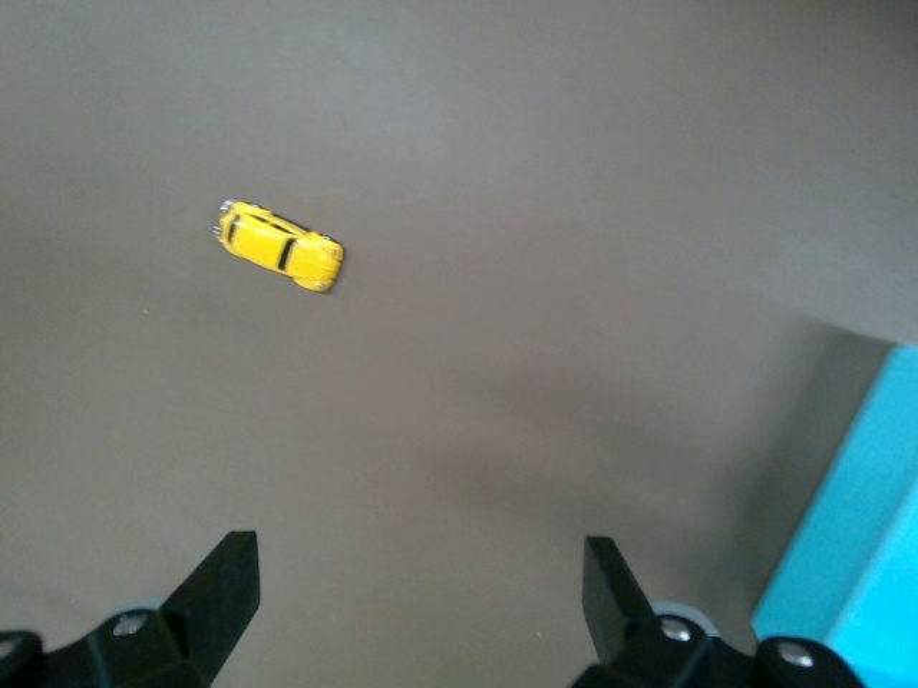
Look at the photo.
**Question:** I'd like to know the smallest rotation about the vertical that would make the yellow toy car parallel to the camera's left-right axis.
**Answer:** Approximately 29°.

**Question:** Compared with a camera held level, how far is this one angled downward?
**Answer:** Approximately 77°.

